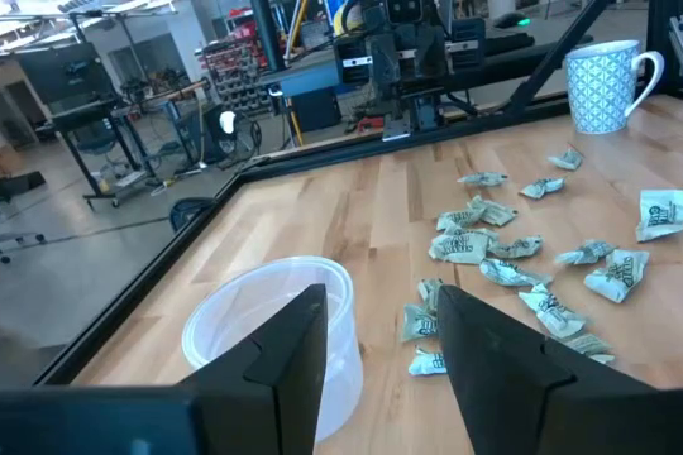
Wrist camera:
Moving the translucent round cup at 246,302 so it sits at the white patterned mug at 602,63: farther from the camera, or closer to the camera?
Farther.
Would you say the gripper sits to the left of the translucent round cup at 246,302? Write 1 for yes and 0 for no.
0
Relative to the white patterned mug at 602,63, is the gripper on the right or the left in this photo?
Left.
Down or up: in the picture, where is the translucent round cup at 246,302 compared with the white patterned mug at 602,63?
Down.
